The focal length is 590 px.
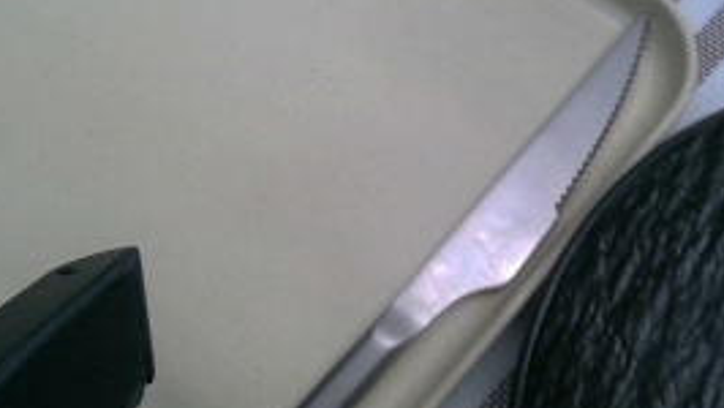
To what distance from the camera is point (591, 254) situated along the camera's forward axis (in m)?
0.143

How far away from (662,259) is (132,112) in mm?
166

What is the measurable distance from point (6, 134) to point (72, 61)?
1.29 inches

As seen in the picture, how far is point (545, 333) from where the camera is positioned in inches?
5.39

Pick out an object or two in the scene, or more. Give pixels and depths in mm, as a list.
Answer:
- black plate [651,303]: 141 mm
- knife [488,243]: 167 mm

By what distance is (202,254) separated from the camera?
0.178 metres

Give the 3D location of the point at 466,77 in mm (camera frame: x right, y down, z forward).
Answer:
(33, -40, 189)

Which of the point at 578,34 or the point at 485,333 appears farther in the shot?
the point at 578,34

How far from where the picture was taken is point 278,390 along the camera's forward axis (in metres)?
0.161

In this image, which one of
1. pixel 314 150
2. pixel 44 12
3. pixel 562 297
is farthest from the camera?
pixel 44 12

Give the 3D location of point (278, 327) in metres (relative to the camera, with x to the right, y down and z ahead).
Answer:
(-0.023, 0.035, 0.168)

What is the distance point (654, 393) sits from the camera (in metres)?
0.135

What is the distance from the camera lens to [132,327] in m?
0.086

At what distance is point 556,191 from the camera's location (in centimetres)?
17.0

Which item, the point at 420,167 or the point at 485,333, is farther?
the point at 420,167

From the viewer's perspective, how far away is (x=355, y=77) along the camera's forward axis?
194 mm

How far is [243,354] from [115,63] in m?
0.111

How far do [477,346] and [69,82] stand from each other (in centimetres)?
16.1
